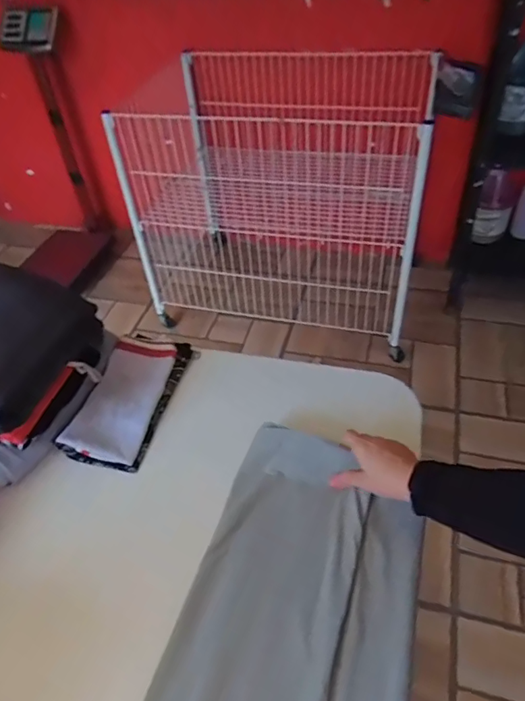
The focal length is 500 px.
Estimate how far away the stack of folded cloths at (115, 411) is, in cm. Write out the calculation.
Edges: (153, 341), (91, 464)
Real span ≈ 19.7 cm
Span in pixels = √((153 - 91)² + (464 - 341)²) = 138 px
Depth = focal length · real span / span in pixels = 500 · 19.7 / 138 = 71.4 cm
